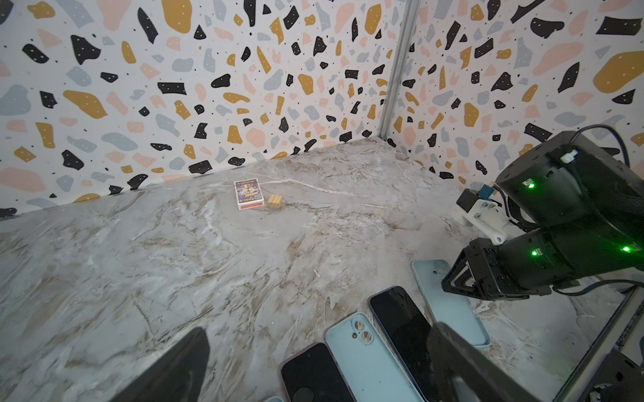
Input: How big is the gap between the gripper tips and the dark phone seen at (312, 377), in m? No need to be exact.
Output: 0.25m.
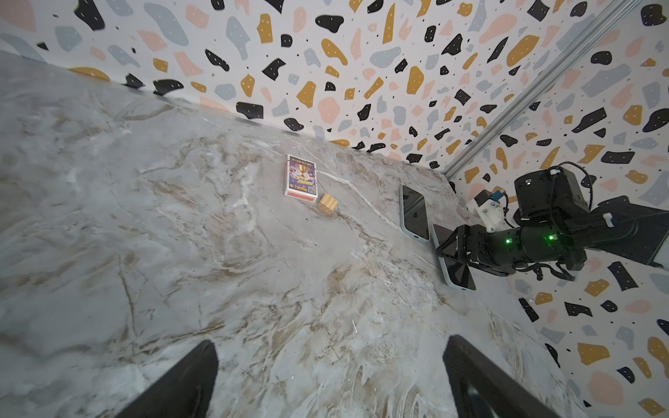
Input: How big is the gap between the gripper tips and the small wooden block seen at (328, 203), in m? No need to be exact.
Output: 0.36m.
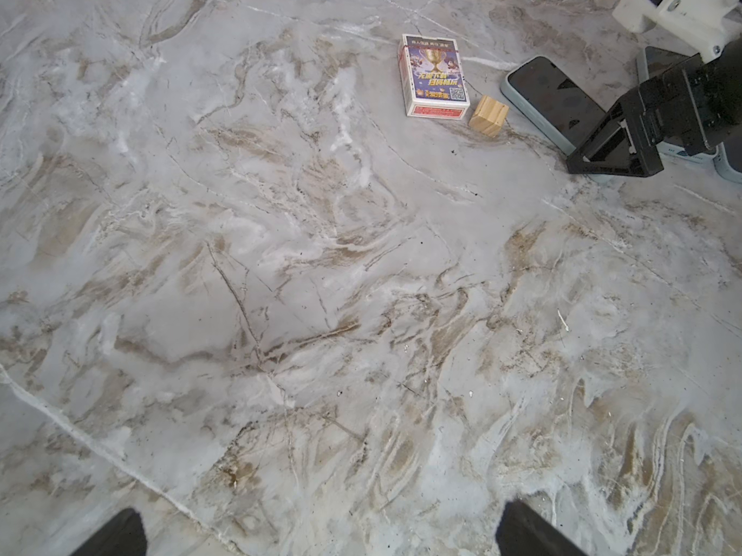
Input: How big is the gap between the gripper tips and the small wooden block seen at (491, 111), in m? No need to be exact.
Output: 0.41m.
